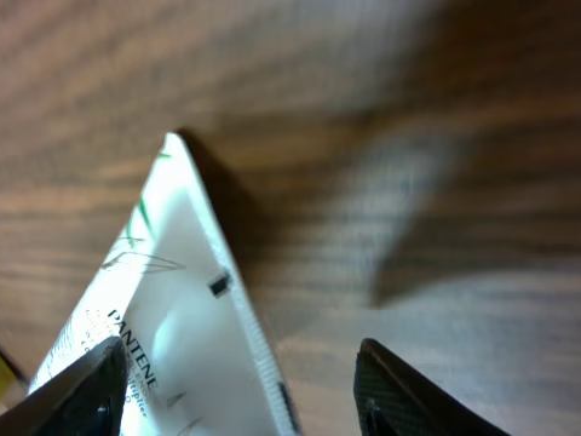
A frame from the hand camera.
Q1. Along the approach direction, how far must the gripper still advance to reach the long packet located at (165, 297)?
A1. 0.4 inches

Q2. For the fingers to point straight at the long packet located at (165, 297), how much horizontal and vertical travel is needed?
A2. left: 0.8 inches and up: 0.4 inches

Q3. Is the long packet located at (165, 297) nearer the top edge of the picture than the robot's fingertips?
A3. yes

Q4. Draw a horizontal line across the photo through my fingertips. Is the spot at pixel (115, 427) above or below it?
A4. below

